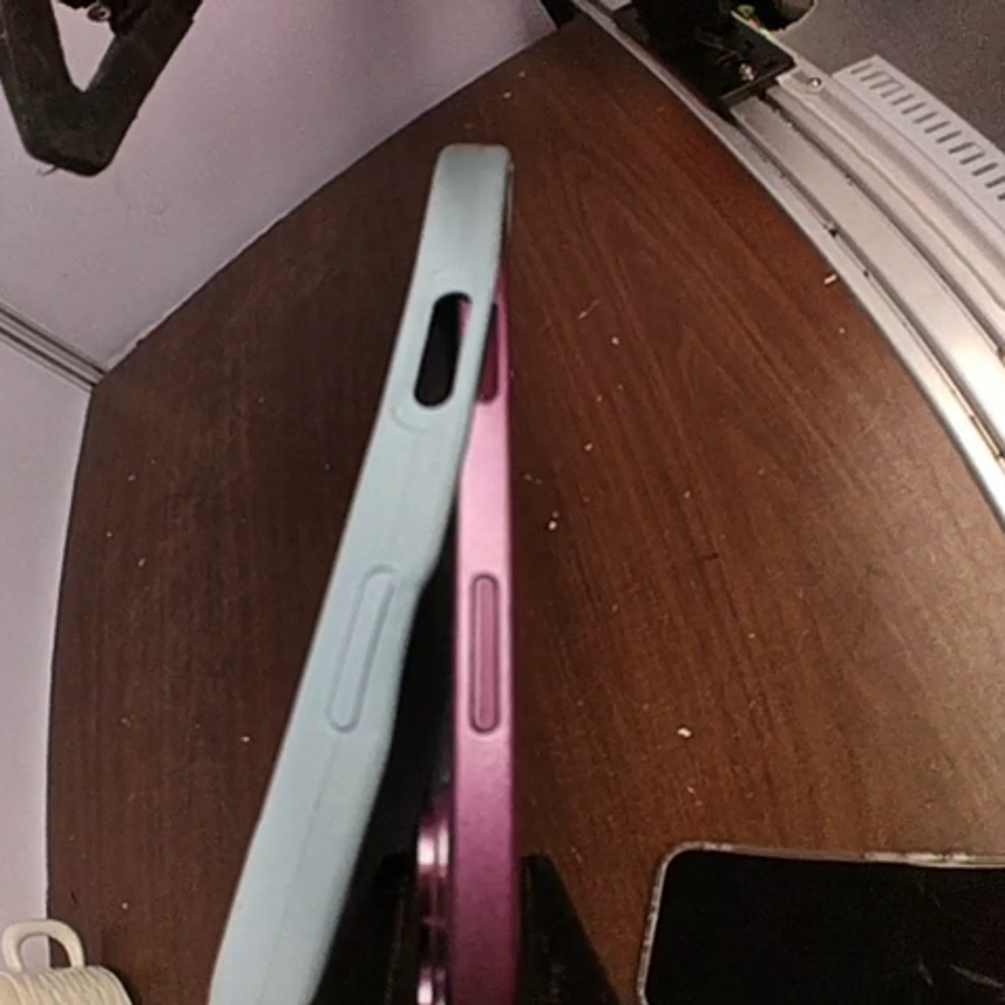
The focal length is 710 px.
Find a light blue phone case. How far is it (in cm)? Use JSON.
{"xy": [340, 731], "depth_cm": 7.0}
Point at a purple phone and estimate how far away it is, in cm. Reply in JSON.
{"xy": [465, 846], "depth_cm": 6.7}
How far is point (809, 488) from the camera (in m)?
0.277
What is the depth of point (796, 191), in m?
0.336
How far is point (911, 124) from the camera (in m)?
0.300
